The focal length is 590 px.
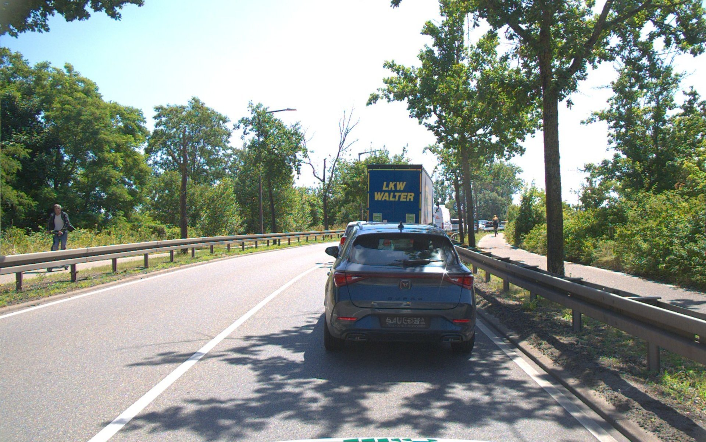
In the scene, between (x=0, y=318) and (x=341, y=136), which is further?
(x=341, y=136)

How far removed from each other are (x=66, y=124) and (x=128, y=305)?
94.7 feet

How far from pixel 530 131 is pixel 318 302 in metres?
13.7

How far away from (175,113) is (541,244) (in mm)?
45301

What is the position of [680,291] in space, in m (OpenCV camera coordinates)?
(5.92, 1.29, 10.91)

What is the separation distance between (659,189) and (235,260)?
1457 centimetres

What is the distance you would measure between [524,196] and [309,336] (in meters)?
24.5

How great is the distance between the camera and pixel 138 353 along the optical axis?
6.65m

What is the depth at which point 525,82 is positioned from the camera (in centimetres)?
1080

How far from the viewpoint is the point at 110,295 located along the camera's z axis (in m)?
11.6

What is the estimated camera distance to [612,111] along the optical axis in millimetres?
19985

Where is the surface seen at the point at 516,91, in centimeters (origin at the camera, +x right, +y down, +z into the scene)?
(294, -222, 1105)

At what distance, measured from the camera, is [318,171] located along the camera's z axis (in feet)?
151

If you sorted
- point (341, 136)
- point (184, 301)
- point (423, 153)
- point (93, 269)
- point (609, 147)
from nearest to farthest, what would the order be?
point (184, 301)
point (93, 269)
point (609, 147)
point (423, 153)
point (341, 136)

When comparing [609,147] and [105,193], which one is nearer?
[609,147]

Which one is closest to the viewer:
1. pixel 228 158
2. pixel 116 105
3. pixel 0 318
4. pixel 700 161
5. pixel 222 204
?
pixel 0 318

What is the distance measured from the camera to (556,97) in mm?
10443

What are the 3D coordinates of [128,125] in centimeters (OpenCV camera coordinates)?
(-1591, -604, 4107)

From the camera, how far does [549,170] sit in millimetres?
10416

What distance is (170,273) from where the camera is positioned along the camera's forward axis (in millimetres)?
15988

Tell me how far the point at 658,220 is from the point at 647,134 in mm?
8045

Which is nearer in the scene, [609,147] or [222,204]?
[609,147]

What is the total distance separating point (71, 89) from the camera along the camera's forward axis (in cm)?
3853
